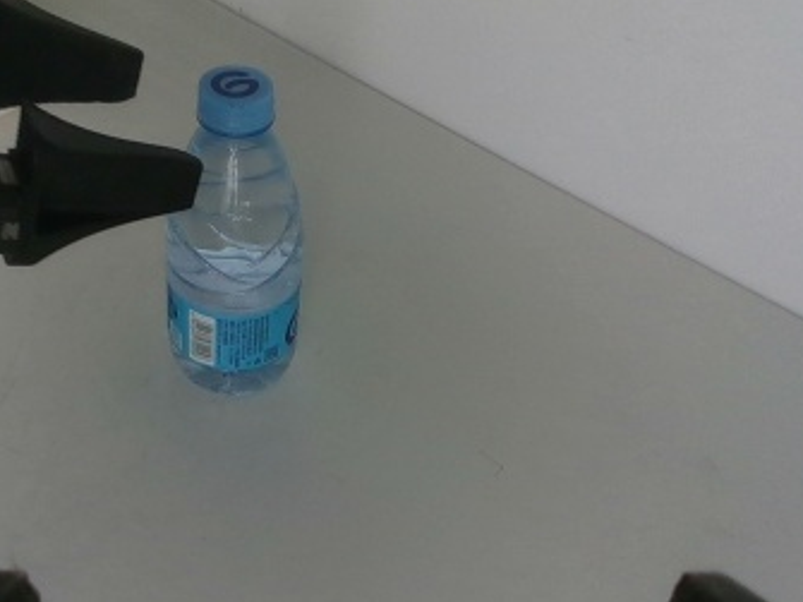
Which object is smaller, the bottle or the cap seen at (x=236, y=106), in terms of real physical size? the cap
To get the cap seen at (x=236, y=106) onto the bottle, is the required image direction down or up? down
